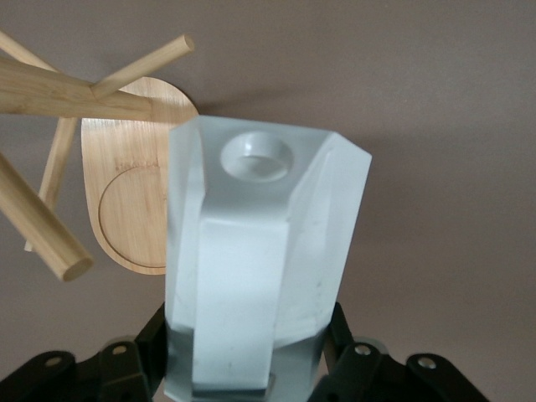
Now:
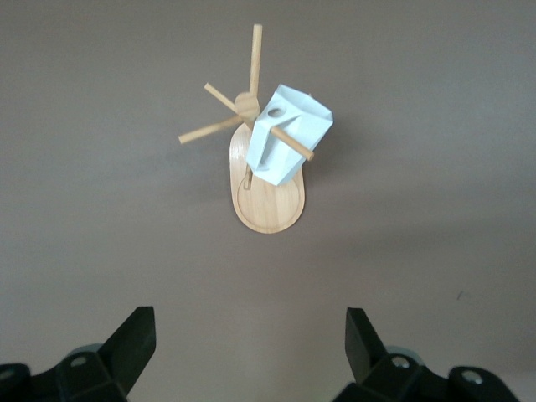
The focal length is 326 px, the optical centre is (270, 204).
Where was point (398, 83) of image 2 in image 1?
[383, 38]
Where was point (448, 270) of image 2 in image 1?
[422, 331]
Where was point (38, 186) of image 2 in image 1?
out of view
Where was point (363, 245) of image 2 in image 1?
hidden
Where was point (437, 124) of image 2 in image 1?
[437, 115]
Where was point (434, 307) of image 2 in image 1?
hidden
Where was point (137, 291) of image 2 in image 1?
out of view
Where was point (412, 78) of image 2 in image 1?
[408, 32]
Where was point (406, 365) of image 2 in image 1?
on the gripper
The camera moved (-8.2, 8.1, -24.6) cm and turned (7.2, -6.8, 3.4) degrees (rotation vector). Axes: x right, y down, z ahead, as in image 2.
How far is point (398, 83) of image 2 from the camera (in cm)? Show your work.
Same point in image 1: (383, 38)
Lens distortion: small
Corrected for the turn = (383, 38) rotated by (-7.2, 6.8, -3.4) degrees = (412, 73)
Shift in x = 412 - 398 = 14 px
Pixels from centre = 412 - 270 = 142 px
Depth = (focal length * move right - pixels from centre * move ahead) / shift = (326 * (-8.2) - 142 * (-24.6)) / 14 = (-2673.2 - (-3493.2)) / 14 = 820 / 14 = 58.6 cm
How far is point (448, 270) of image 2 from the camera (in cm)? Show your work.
Same point in image 1: (422, 331)
Lens distortion: small
Corrected for the turn = (422, 331) rotated by (-7.2, 6.8, -3.4) degrees = (493, 380)
Shift in y = 380 - 270 = 110 px
Pixels from centre = 380 - 204 = 176 px
Depth = (focal length * move down - pixels from centre * move ahead) / shift = (326 * 8.1 - 176 * (-24.6)) / 110 = (2640.6 - (-4329.6)) / 110 = 6970.2 / 110 = 63.4 cm
